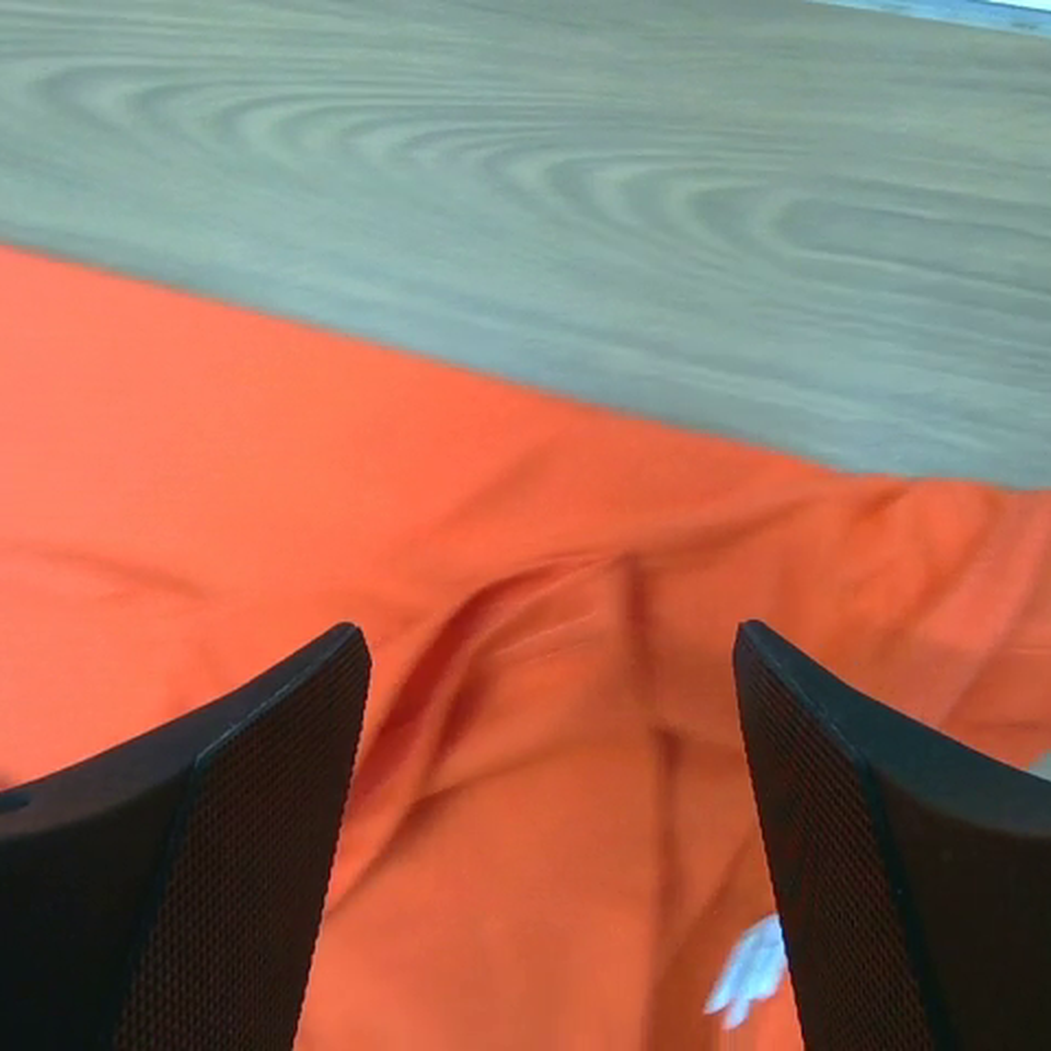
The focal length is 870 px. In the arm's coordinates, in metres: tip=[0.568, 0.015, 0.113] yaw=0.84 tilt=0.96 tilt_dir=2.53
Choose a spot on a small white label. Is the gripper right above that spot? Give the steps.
Small white label: pixel (749, 971)
Going straight down, the gripper lands at: (606, 627)
Offset right in the picture: about 0.035 m
Offset up in the picture: about -0.085 m
Picture right, in the arm's axes = (cos(yaw), sin(yaw)) = (cos(0.84), sin(0.84)) = (0.667, 0.745)
Picture up, in the arm's axes = (-sin(yaw), cos(yaw)) = (-0.745, 0.667)
Move = offset right * picture right + offset up * picture up = 0.035 * (0.667, 0.745) + (-0.085) * (-0.745, 0.667) = (0.087, -0.031) m
Target = tip + move = (0.568, 0.015) + (0.087, -0.031) = (0.655, -0.016) m
Distance to move = sqrt(0.087^2 + (-0.031)^2) = 0.092 m
Lined up (within 0.02 m)? 0.092 >= 0.02, so no
